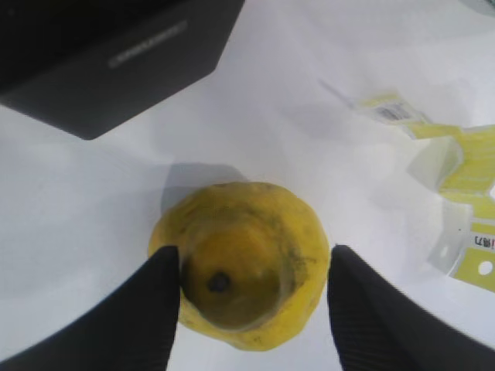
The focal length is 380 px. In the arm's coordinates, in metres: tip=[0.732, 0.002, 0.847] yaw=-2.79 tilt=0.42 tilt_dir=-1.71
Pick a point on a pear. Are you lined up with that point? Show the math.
Pear: at (247, 293)
Going straight down, the gripper lands at: (255, 272)
Error right in the image ≈ -0.007 m
Error up in the image ≈ -0.001 m
Image right, in the arm's axes = (cos(yaw), sin(yaw)) = (cos(-2.79), sin(-2.79)) = (-0.939, -0.344)
Image up, in the arm's axes = (-sin(yaw), cos(yaw)) = (0.344, -0.939)
Move = error right · image right + error up · image up = -0.007 · (-0.939, -0.344) + (-0.001) · (0.344, -0.939) = (0.006, 0.003) m
Target = tip + move = (0.732, 0.002) + (0.006, 0.003) = (0.738, 0.005) m
Distance to move = √(0.006² + 0.003²) = 0.007 m
Lined up (within 0.02 m)? 0.007 < 0.02, so yes
